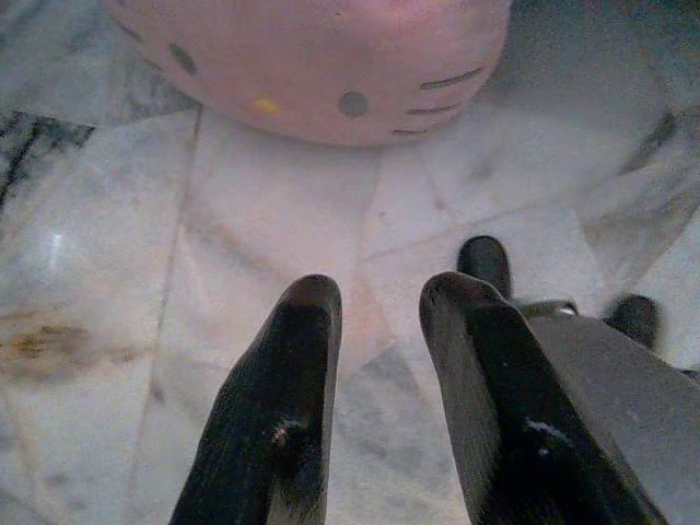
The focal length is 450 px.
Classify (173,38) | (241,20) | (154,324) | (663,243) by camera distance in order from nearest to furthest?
(241,20)
(173,38)
(663,243)
(154,324)

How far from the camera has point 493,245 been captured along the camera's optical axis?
59.9 centimetres

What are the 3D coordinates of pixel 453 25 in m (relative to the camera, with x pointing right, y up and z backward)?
(0.084, 0.200, -0.376)

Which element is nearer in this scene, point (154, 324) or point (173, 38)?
point (173, 38)

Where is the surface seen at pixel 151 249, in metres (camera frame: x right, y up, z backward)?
(-0.298, 0.017, -0.652)

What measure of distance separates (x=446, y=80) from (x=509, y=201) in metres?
0.232

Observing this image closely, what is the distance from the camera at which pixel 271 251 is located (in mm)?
636

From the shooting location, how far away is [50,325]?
672mm

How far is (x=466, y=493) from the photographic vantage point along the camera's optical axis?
0.252 feet

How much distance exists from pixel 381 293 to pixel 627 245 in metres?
0.338

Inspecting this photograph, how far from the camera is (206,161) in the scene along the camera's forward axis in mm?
638

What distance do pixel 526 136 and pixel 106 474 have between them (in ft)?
2.594

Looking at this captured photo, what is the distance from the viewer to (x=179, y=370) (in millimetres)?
657

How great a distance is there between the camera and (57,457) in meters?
0.680

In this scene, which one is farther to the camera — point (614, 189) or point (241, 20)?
point (614, 189)

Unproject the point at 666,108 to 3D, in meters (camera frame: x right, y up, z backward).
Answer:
(0.415, 0.203, -0.588)

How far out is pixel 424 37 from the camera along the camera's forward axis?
0.378 metres

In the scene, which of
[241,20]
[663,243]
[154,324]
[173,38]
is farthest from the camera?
[154,324]

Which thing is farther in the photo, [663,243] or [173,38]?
[663,243]

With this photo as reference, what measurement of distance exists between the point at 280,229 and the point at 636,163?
0.491 metres

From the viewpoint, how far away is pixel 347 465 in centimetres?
63.1

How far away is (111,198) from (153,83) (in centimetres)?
17.9

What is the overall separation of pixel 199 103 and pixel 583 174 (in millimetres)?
543
